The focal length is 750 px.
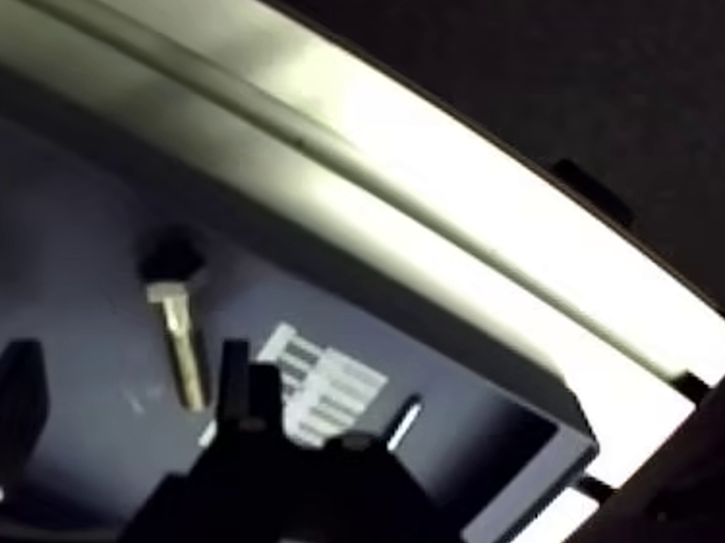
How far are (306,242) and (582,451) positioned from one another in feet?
0.319

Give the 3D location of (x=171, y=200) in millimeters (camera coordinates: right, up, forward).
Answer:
(-43, 16, 162)

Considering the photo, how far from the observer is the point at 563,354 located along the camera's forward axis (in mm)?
220

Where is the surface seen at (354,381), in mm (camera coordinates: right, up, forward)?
(-2, -31, 211)

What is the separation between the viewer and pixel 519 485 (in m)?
0.206

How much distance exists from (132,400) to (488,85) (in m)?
1.024

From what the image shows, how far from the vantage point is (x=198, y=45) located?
0.572 ft

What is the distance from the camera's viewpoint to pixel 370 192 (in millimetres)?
201

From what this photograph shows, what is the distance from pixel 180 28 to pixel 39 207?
0.199ft

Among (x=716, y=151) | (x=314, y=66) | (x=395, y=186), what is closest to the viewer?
(x=314, y=66)

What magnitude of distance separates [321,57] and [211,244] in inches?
2.21

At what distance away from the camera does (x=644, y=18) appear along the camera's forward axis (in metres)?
1.095

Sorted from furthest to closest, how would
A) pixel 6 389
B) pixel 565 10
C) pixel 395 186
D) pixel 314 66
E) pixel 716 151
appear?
pixel 716 151 → pixel 565 10 → pixel 395 186 → pixel 314 66 → pixel 6 389

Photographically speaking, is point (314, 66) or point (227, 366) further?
point (314, 66)

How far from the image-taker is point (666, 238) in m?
1.273

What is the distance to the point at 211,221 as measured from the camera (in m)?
0.165

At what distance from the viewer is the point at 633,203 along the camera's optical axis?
4.069 ft

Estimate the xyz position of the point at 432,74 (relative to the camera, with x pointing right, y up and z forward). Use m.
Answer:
(0.113, 0.307, 1.130)

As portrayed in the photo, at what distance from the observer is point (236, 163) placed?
189 millimetres

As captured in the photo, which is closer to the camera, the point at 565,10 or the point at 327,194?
the point at 327,194

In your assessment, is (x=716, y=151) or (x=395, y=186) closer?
(x=395, y=186)

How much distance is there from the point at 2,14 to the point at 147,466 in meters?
0.143

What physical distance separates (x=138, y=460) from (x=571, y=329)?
140mm
